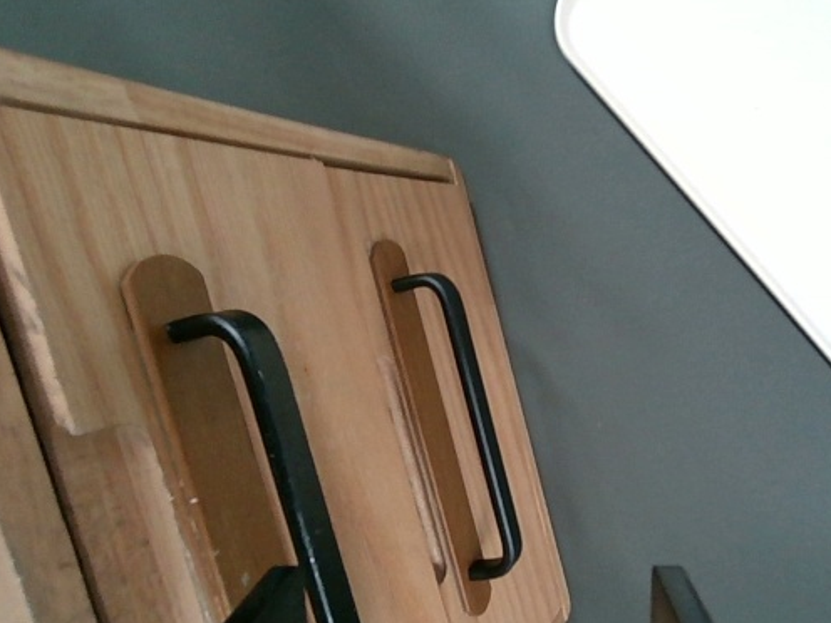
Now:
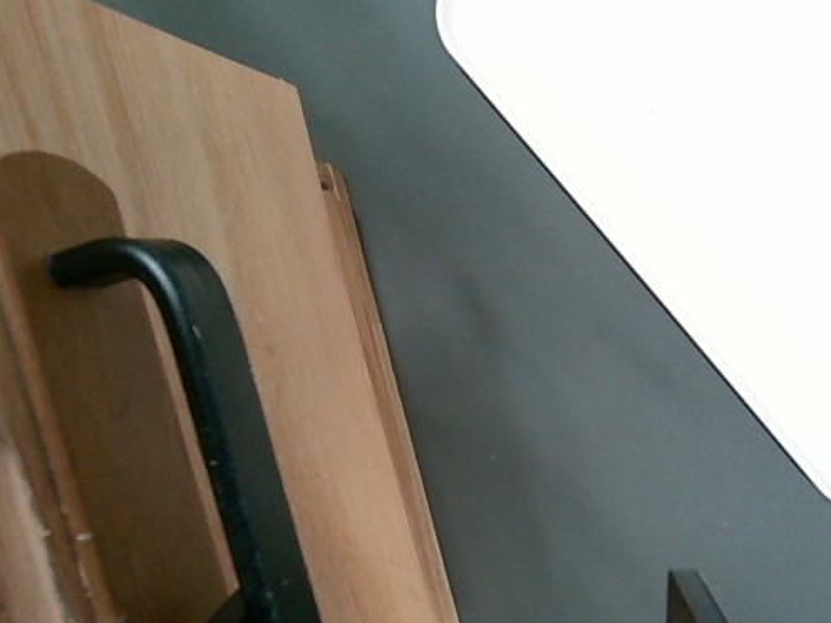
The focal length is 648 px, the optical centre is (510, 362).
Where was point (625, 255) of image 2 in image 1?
[729, 240]
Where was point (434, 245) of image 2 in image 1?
[546, 232]
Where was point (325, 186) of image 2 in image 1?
[446, 182]
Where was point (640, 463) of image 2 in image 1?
[738, 429]
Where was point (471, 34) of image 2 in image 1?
[586, 37]
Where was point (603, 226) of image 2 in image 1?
[709, 214]
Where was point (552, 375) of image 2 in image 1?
[656, 350]
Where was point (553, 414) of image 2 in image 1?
[656, 385]
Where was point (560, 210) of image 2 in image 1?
[667, 199]
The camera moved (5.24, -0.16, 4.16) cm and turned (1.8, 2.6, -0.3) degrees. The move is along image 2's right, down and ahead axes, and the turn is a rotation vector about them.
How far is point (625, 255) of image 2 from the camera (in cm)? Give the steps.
In image 1: (729, 240)
Lens distortion: small
Corrected for the turn = (729, 240) rotated by (-1.8, -2.6, 0.3) degrees = (696, 264)
Shift in x = 696 - 625 = 71 px
Pixels from centre = 696 - 510 = 186 px
Depth = (focal length * move right - pixels from centre * move ahead) / shift = (648 * 5.24 - 186 * 4.16) / 71 = (3395.52 - 773.76) / 71 = 2621.76 / 71 = 36.9 cm
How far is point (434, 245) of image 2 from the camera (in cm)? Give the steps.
In image 1: (546, 232)
Lens distortion: small
Corrected for the turn = (546, 232) rotated by (-1.8, -2.6, 0.3) degrees = (517, 253)
Shift in x = 517 - 434 = 83 px
Pixels from centre = 517 - 510 = 7 px
Depth = (focal length * move right - pixels from centre * move ahead) / shift = (648 * 5.24 - 7 * 4.16) / 83 = (3395.52 - 29.12) / 83 = 3366.4 / 83 = 40.6 cm
